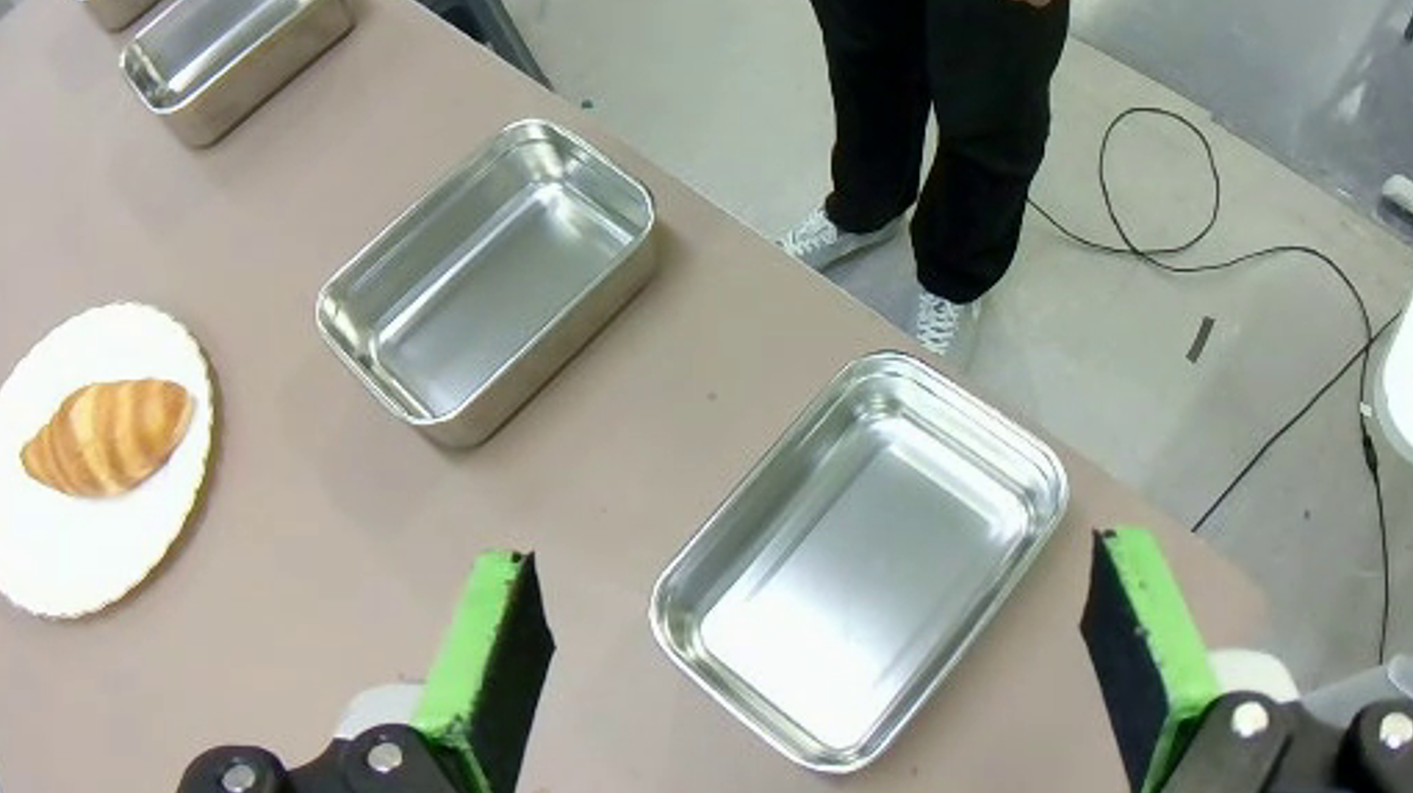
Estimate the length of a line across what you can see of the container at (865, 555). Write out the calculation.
True span ≈ 13.1 cm
Opposite edges: (755, 468), (968, 644)
Span in pixels = sqrt((968 - 755)^2 + (644 - 468)^2) = 276 px
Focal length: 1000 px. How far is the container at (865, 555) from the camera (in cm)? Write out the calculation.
Depth = focal length * true span / span in pixels = 1000 * 13.1 / 276 = 47.5 cm
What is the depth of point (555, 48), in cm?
200.2
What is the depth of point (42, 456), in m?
0.520
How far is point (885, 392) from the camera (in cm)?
49.7
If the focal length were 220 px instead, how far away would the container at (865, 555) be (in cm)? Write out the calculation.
Depth = focal length * true span / span in pixels = 220 * 13.1 / 276 = 10.4 cm
